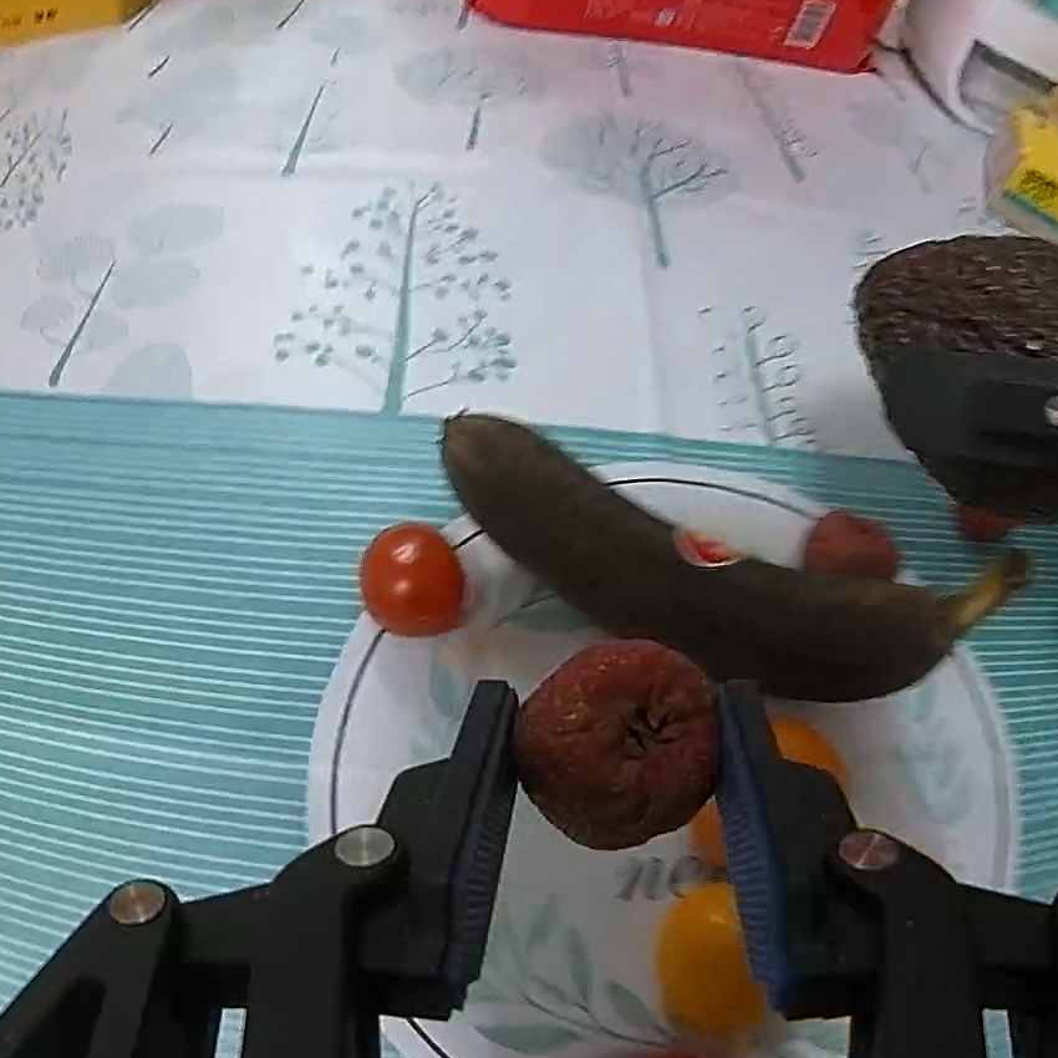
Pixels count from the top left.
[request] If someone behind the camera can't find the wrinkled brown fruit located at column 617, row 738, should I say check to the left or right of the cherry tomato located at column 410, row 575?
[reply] right
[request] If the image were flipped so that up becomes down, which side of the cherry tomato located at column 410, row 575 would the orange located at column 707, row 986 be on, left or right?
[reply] right
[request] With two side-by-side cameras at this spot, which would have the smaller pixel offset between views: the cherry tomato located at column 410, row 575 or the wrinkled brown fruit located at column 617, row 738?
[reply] the cherry tomato
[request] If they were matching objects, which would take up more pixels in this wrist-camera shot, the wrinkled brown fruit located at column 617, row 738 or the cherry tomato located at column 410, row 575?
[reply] the wrinkled brown fruit
